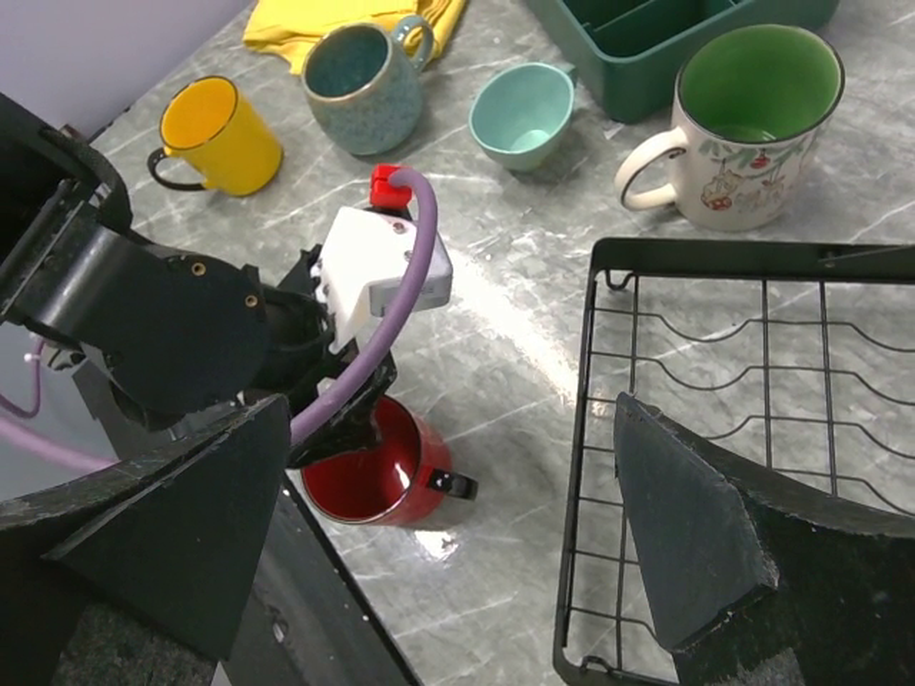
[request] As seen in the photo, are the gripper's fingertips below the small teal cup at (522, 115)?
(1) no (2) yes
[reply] 2
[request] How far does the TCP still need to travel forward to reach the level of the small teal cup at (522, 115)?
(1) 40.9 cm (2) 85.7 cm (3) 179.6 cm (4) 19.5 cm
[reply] 1
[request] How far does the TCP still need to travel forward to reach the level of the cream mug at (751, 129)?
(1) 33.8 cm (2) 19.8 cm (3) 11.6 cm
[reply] 1
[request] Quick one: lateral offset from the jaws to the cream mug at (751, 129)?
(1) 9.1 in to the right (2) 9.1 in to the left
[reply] 1
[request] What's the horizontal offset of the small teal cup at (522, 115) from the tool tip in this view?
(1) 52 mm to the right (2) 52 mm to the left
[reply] 1
